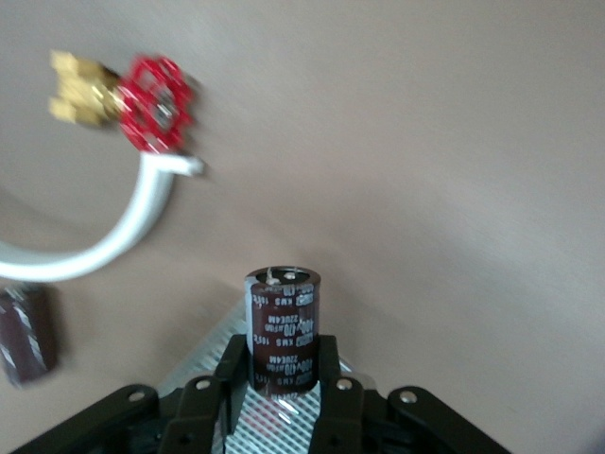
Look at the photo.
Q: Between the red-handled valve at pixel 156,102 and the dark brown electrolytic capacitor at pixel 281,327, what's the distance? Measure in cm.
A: around 13.8cm
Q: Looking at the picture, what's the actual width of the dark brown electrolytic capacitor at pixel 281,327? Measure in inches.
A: around 1.0in
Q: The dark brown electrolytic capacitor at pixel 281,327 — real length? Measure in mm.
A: around 49mm
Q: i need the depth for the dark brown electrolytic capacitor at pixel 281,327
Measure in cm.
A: around 13.2cm
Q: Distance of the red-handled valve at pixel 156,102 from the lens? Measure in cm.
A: around 19.2cm
